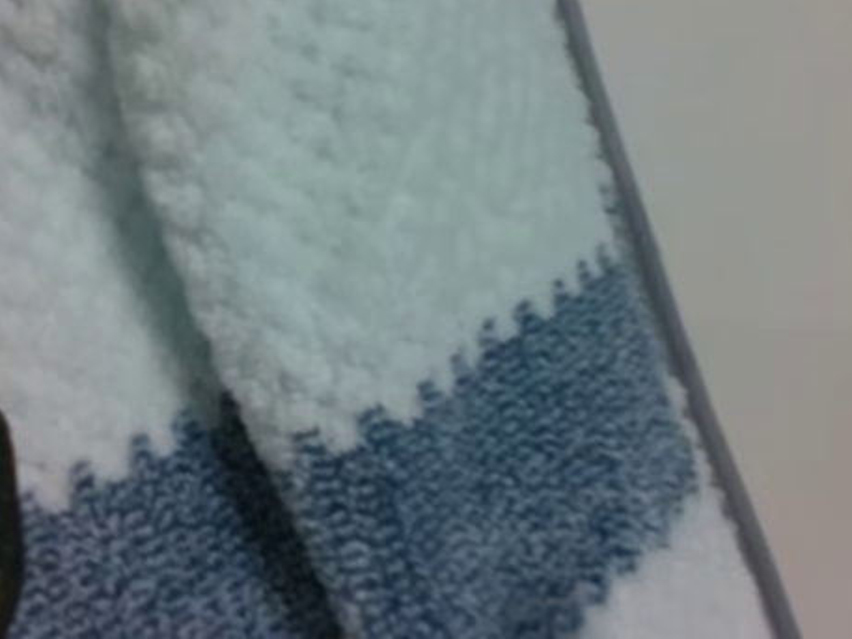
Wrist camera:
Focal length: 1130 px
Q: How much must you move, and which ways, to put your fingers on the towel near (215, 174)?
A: left by 30 millimetres, up by 15 millimetres, forward by 49 millimetres
